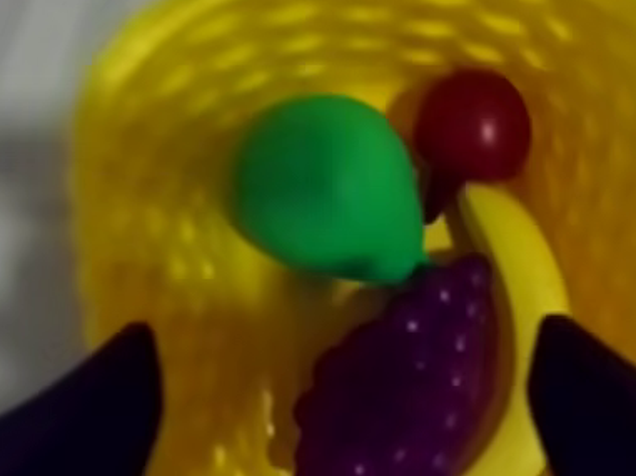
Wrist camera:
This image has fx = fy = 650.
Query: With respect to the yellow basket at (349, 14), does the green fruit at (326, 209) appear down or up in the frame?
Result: Down.
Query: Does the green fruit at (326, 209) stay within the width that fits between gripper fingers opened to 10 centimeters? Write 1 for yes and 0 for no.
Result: 1
